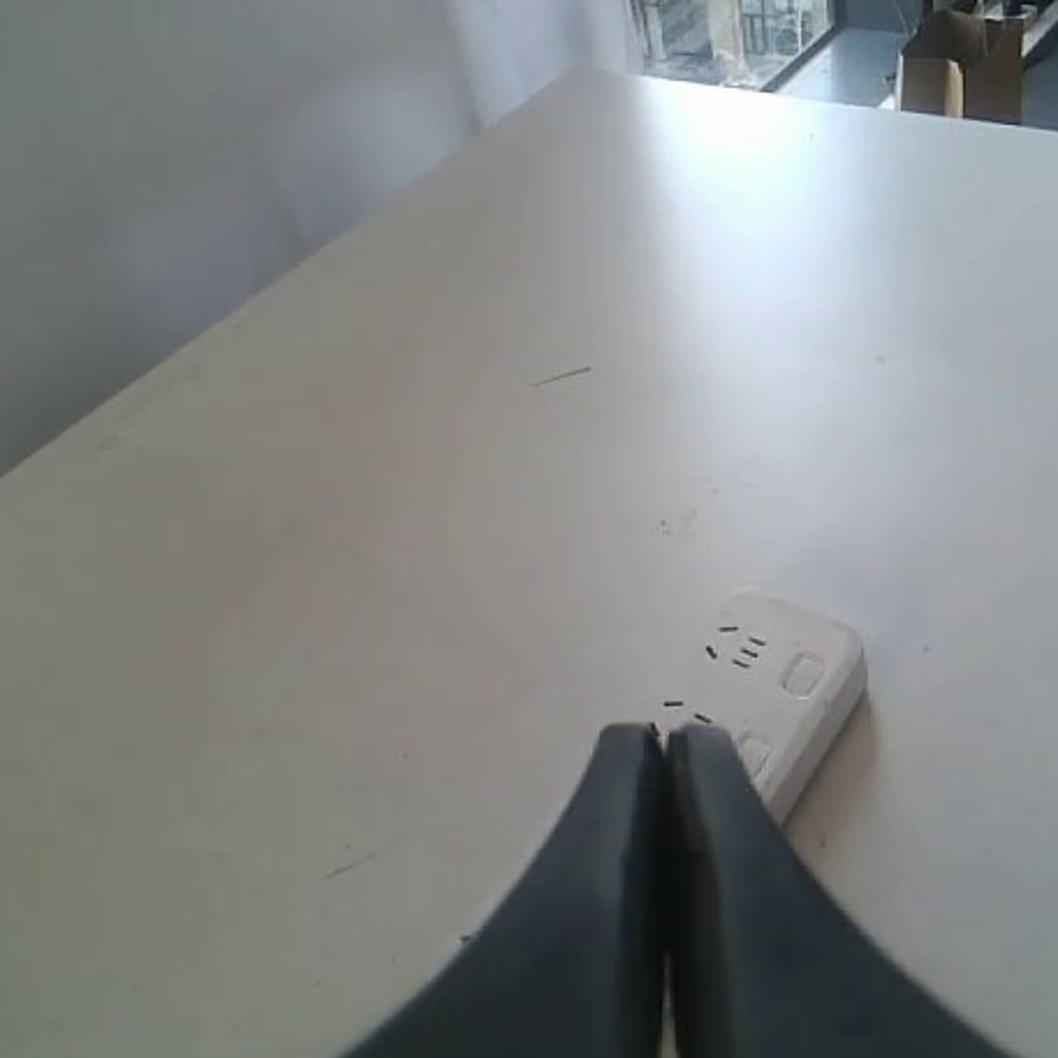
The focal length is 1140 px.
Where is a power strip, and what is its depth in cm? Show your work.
Pixel: (776, 677)
Edges: (697, 645), (835, 739)
Size in pixels = √((835 - 697)² + (739 - 645)²) = 167 px
True size ≈ 6.4 cm
Distance = focal length · true size / size in pixels = 1140 · 6.4 / 167 = 43.7 cm
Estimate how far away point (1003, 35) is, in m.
1.610
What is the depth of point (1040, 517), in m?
0.510
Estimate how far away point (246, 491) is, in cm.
62.1
